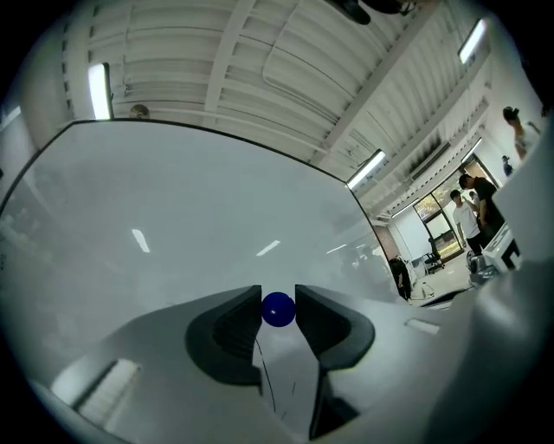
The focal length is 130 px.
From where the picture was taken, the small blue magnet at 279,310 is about 86 millimeters away.
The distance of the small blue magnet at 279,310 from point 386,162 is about 3208 millimeters.
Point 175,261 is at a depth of 123 millimeters.
